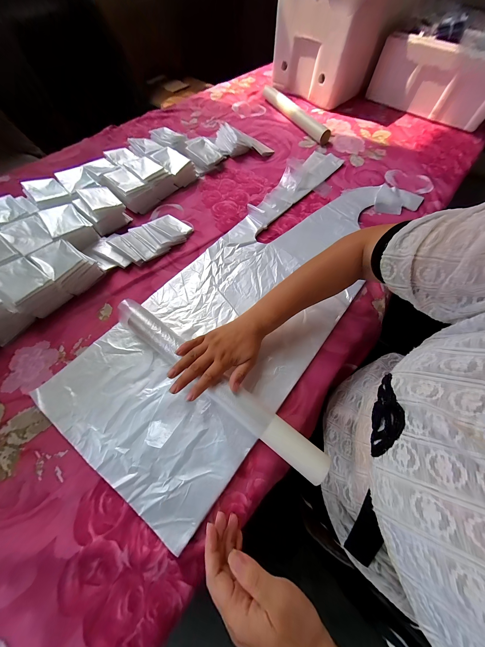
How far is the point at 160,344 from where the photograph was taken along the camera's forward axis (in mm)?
335

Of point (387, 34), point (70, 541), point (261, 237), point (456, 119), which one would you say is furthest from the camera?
point (387, 34)

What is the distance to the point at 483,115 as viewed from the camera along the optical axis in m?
0.737

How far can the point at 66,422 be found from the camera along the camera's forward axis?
0.999 feet

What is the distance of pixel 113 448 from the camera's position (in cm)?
29.2

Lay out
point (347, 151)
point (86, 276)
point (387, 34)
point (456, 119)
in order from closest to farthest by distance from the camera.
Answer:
point (86, 276), point (347, 151), point (456, 119), point (387, 34)

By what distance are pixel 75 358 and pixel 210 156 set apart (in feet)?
1.941

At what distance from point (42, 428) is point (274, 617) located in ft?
1.166

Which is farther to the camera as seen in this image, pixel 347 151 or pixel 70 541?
pixel 347 151

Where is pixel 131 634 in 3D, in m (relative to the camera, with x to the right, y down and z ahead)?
(-0.121, 0.341, 0.230)

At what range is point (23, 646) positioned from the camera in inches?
8.73

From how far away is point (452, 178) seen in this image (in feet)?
1.938

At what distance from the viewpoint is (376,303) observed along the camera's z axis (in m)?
0.424

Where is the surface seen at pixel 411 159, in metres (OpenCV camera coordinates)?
(0.490, -0.473, 0.608)

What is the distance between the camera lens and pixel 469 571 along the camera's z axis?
0.141 metres

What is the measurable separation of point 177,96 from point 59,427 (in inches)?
64.27

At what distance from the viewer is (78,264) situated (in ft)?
1.247

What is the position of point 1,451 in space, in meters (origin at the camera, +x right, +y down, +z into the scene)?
(-0.334, 0.178, 0.292)

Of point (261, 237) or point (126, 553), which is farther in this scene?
point (261, 237)

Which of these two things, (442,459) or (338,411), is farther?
(338,411)

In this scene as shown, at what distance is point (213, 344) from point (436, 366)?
257 mm

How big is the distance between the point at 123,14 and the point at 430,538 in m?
1.820

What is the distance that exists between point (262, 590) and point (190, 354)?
0.797 feet
